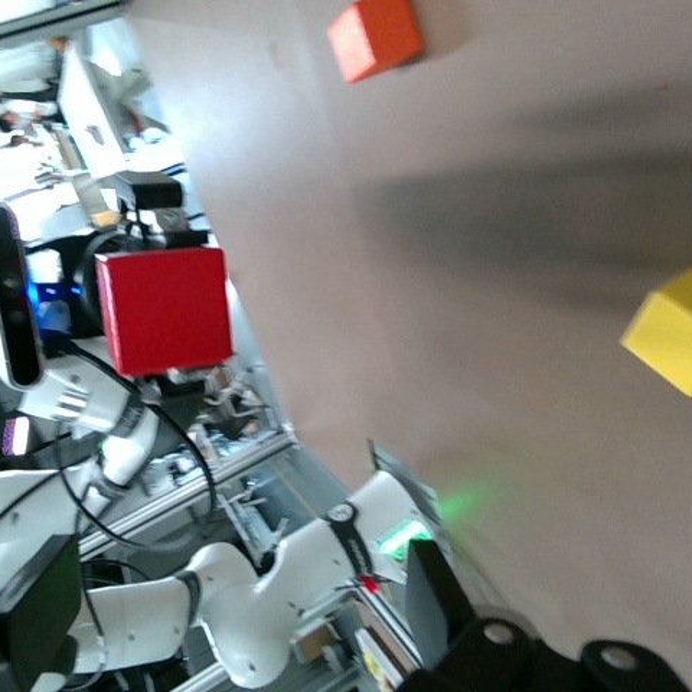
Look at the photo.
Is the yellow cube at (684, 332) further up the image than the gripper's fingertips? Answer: Yes.
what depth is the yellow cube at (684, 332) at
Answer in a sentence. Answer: Measured from the camera, the yellow cube at (684, 332) is 12 inches away.
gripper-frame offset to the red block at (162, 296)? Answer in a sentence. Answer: In the tool frame, the red block at (162, 296) is offset from the fingertips by 2 inches left, 3 inches up and 5 inches forward.
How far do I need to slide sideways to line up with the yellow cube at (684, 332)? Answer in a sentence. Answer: The left/right gap between the gripper fingers and the yellow cube at (684, 332) measures 9 inches right.
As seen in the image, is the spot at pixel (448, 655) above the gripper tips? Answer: No.
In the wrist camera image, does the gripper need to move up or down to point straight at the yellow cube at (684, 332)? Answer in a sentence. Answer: For the jaws to point directly at the yellow cube at (684, 332), the camera frame direction is up.
